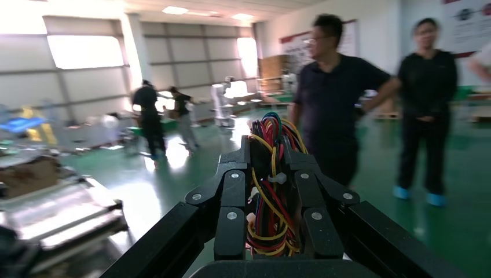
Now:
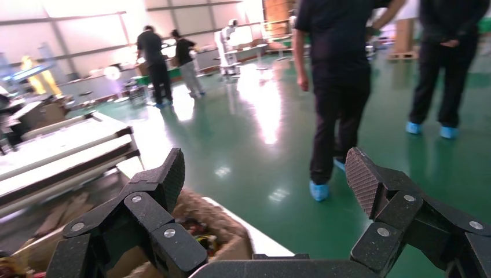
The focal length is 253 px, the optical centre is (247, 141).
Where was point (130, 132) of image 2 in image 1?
[121, 207]
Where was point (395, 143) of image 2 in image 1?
[384, 208]
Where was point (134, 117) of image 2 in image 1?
[126, 168]
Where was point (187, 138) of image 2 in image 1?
[178, 192]
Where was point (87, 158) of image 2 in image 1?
[74, 234]
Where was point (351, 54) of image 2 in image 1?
[337, 131]
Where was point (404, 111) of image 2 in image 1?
[391, 173]
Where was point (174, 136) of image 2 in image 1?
[165, 190]
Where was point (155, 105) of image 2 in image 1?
[148, 156]
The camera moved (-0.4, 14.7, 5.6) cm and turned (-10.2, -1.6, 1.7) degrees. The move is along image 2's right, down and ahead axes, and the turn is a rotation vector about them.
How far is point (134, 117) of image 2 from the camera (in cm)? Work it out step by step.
Match in image 1: (126, 168)
Lens distortion: small
With the camera's turn undone = (126, 168) rotated by (10.2, 1.6, -1.7) degrees = (135, 126)
Disparity in y = 126 − 117 = 9 px, too small to triangulate
Depth ≈ 458.7 cm
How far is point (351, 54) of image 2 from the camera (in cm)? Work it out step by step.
Match in image 1: (337, 131)
Lens distortion: small
With the camera's turn undone = (337, 131) rotated by (10.2, 1.6, -1.7) degrees = (346, 82)
Disparity in y = 82 − 54 = 28 px
Pixels from centre = 82 − 141 = -59 px
Depth = (focal length × move down − pixels from centre × move ahead) ÷ disparity = (253 × 14.7 − (-59) × 5.6) ÷ 28 = (3719.1 − (-330.4)) ÷ 28 = 4049.5 ÷ 28 = 144.6 cm
